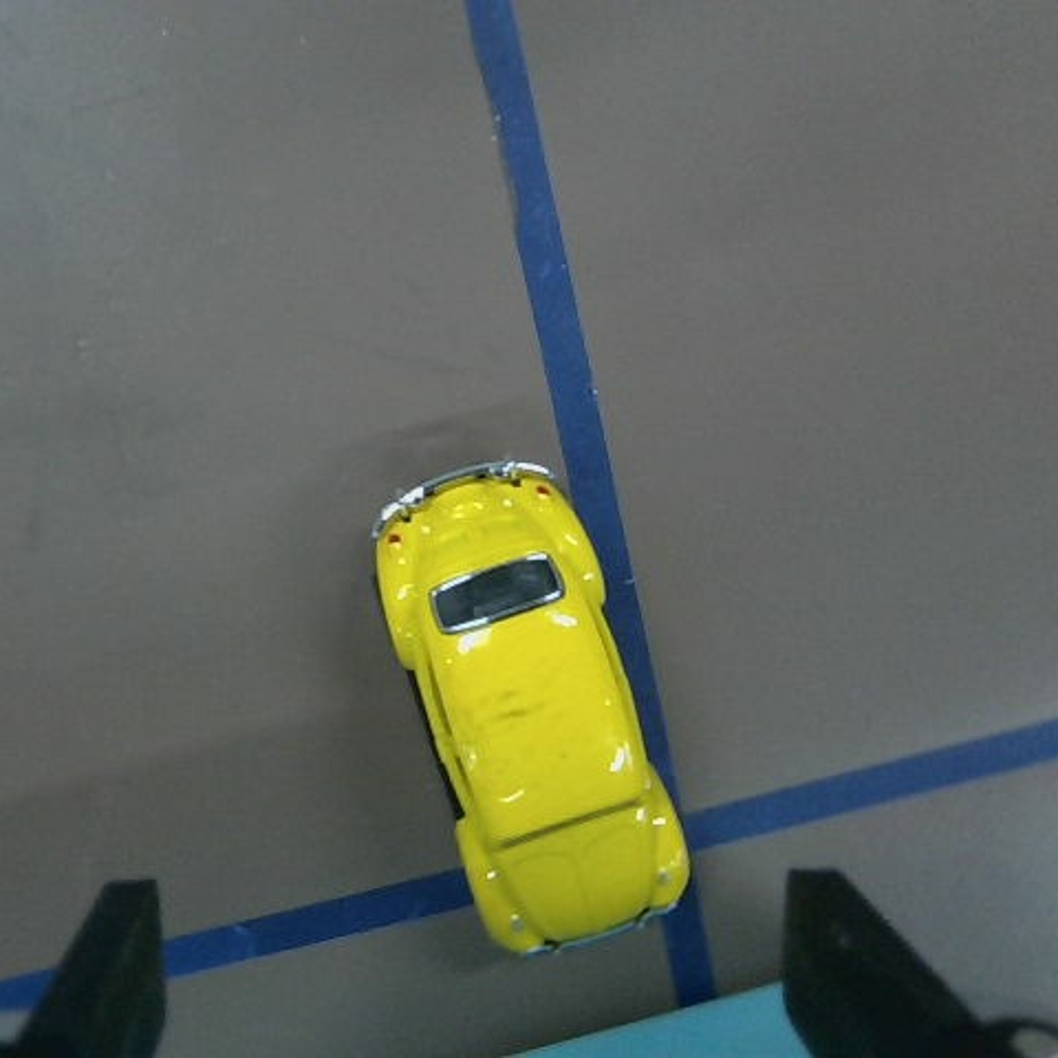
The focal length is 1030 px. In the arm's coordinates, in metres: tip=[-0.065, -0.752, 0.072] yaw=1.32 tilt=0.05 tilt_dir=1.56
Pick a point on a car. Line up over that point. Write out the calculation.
Car: at (490, 589)
Going straight down, the gripper lands at: (427, 754)
Gap right in the image ≈ 0.011 m
Gap up in the image ≈ 0.041 m
Image right, in the arm's axes = (cos(yaw), sin(yaw)) = (cos(1.32), sin(1.32)) = (0.248, 0.969)
Image up, in the arm's axes = (-sin(yaw), cos(yaw)) = (-0.969, 0.248)
Move = gap right · image right + gap up · image up = 0.011 · (0.248, 0.969) + 0.041 · (-0.969, 0.248) = (-0.037, 0.021) m
New position = tip + move = (-0.065, -0.752) + (-0.037, 0.021) = (-0.102, -0.731) m
Distance to move = √((-0.037)² + 0.021²) = 0.043 m
Lined up before the move (within 0.02 m)? 0.043 ≥ 0.02, so no
